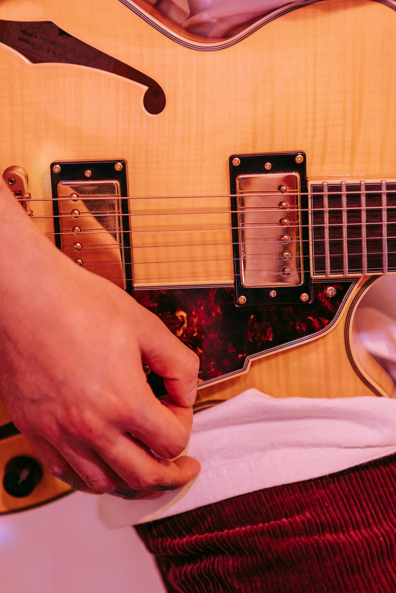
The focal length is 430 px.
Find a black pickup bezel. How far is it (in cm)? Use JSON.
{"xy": [259, 169], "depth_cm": 25.4}
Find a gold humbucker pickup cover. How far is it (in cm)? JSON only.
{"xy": [269, 229], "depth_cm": 25.4}
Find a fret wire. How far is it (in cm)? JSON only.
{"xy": [385, 227], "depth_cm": 25.6}
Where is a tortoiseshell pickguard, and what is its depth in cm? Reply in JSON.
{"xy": [238, 323], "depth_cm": 26.5}
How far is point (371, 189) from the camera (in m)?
0.256
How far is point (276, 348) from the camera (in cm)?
26.4
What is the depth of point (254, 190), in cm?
25.4
